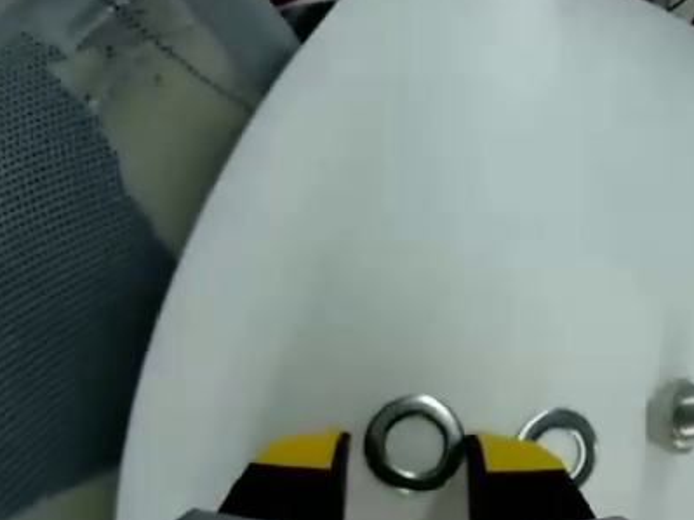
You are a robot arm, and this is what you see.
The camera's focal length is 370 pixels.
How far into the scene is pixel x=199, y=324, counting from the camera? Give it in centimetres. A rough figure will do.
15 centimetres.

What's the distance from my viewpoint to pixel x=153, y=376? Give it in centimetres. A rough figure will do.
14 centimetres.

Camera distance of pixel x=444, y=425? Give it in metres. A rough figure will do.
0.12 metres.

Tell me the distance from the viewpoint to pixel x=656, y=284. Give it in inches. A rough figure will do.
5 inches.

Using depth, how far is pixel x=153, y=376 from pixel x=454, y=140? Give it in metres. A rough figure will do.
0.18 metres.

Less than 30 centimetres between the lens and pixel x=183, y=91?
Yes.

